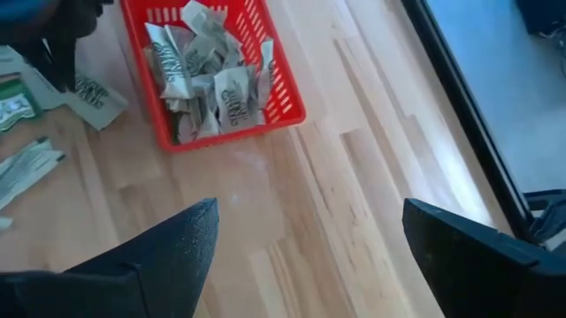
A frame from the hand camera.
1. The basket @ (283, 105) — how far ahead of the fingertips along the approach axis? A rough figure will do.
0.16 m
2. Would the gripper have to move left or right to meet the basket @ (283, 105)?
Left
